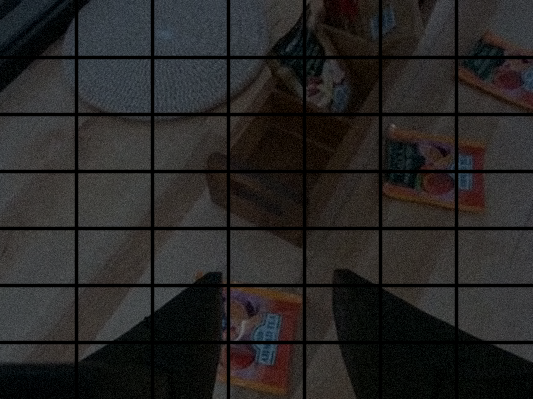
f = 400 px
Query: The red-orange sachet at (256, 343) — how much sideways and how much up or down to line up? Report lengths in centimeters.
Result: 0.2 cm to the left, then 10.5 cm down.
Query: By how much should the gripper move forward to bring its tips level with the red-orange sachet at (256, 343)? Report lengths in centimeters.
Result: 11.5 cm.
